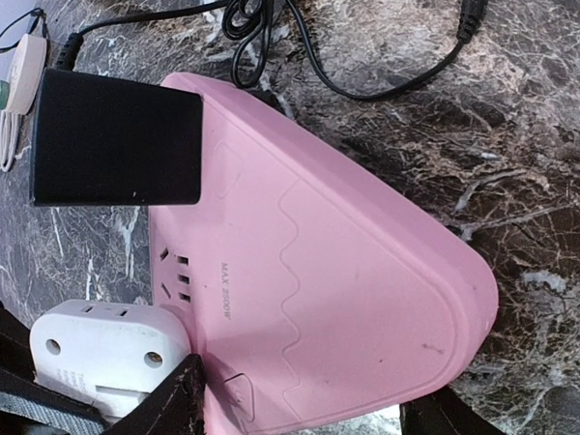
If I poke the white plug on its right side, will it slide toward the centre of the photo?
No
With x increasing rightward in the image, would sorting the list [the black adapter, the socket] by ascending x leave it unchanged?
Yes
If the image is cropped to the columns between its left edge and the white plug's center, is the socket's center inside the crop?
No
